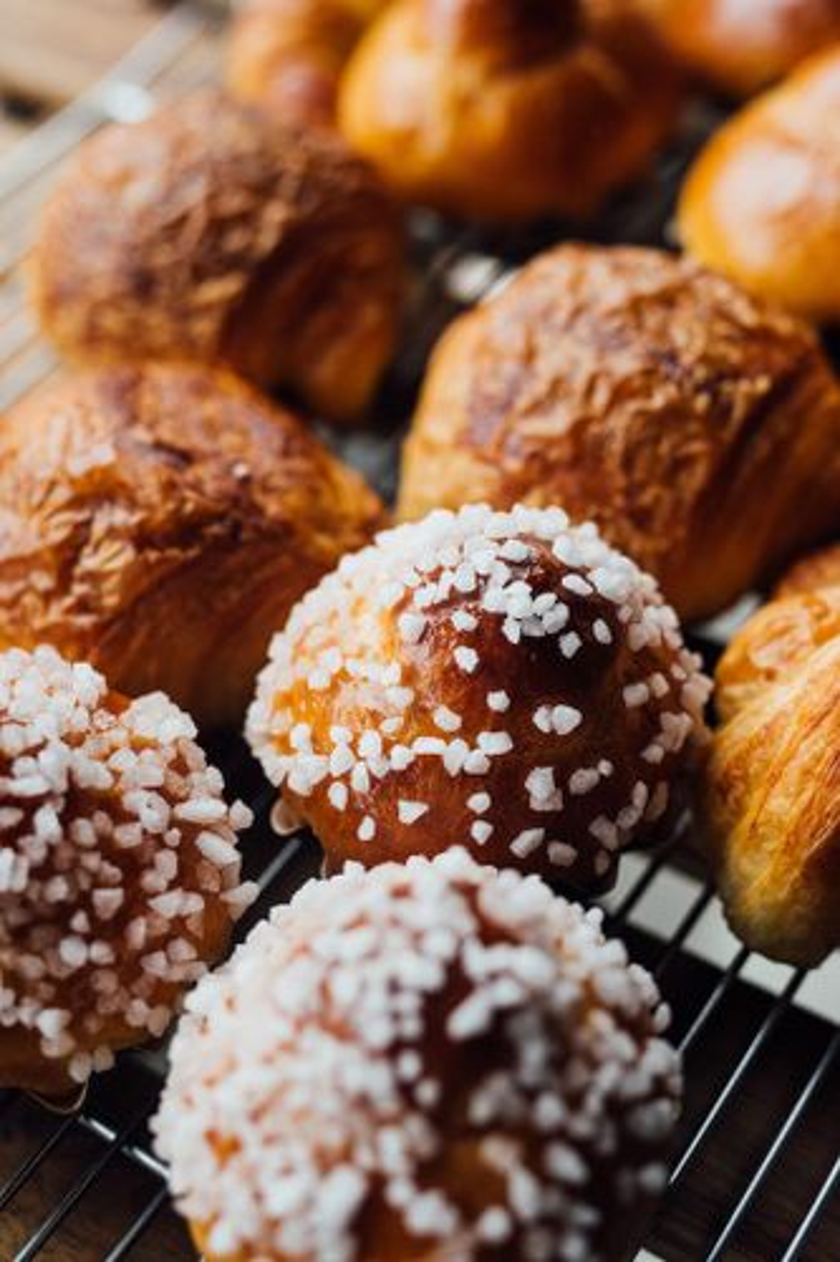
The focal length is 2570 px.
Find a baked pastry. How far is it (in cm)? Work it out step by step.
Pixel: (480, 697)
Endpoints: (253, 707), (707, 692)
Span in the image = √((707 - 253)² + (707 - 692)²) = 454 px
Real span ≈ 7.5 cm
Depth = focal length · real span / span in the image = 2570 · 7.5 / 454 = 42.5 cm
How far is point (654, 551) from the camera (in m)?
0.478
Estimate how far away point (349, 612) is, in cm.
43.7
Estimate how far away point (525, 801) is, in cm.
42.1
